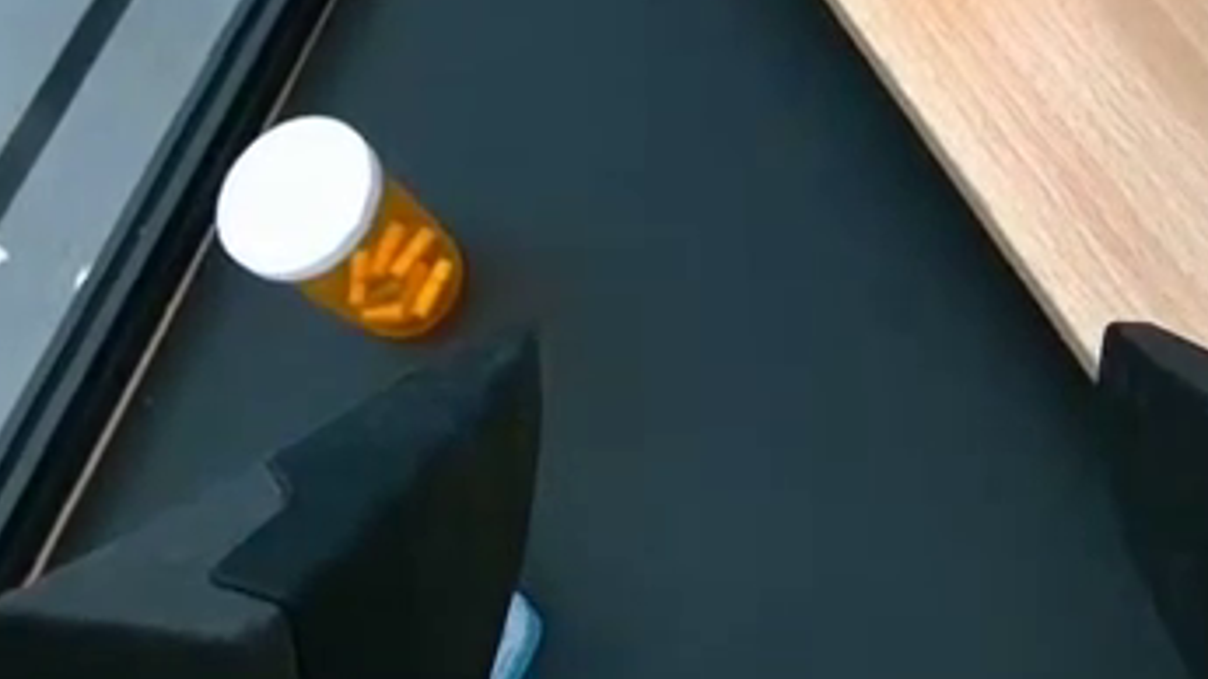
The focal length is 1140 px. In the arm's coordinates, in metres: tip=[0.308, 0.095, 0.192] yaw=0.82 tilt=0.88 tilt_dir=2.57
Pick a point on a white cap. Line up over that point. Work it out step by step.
White cap: at (299, 197)
Where the gripper would land: (924, 661)
Gap right in the picture ≈ -0.149 m
Gap up in the picture ≈ 0.110 m
Picture right, in the arm's axes = (cos(yaw), sin(yaw)) = (cos(0.82), sin(0.82)) = (0.682, 0.731)
Picture up, in the arm's axes = (-sin(yaw), cos(yaw)) = (-0.731, 0.682)
Move = gap right × picture right + gap up × picture up = -0.149 × (0.682, 0.731) + 0.110 × (-0.731, 0.682) = (-0.182, -0.034) m
New position = tip + move = (0.308, 0.095) + (-0.182, -0.034) = (0.126, 0.061) m
Length of the move = √((-0.182)² + (-0.034)²) = 0.185 m
Already lined up (within 0.02 m)? 0.185 ≥ 0.02, so no
